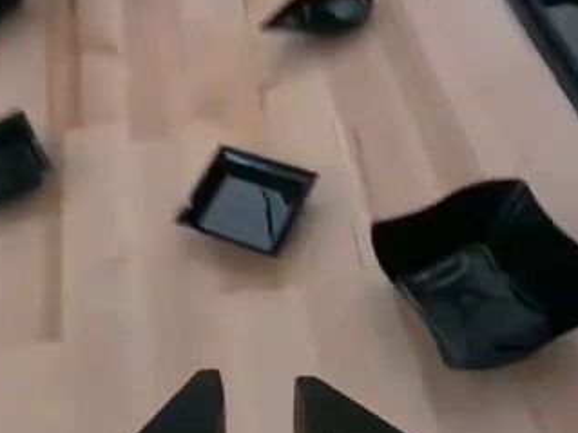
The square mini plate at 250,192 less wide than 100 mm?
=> yes
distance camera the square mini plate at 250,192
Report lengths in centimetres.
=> 33.5 cm
